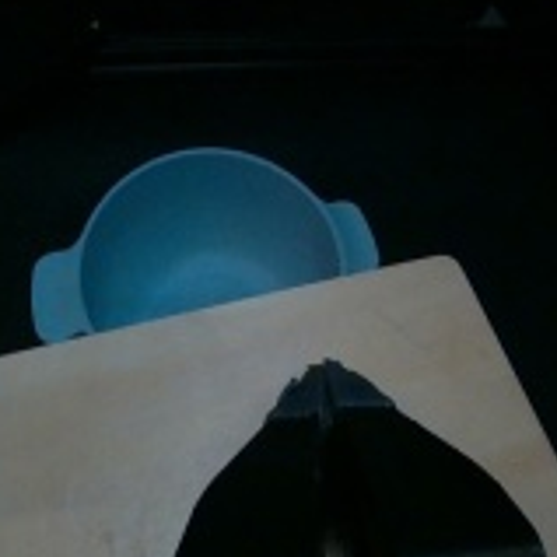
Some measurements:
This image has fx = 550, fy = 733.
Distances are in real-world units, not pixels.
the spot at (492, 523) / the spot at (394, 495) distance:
1.5 cm
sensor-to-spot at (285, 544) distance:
7.4 cm
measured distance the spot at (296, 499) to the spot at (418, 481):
2.0 cm
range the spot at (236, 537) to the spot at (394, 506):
2.5 cm
